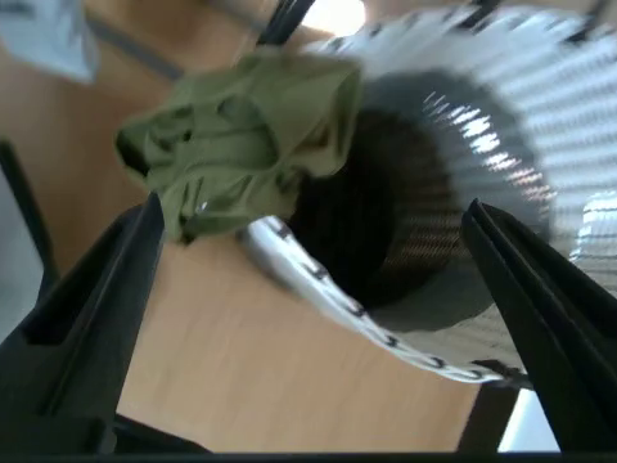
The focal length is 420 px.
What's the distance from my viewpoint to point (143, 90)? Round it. approximately 66 centimeters
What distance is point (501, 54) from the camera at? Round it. approximately 50 centimeters
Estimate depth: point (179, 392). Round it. approximately 72 centimeters
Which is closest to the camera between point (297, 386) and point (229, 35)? point (229, 35)
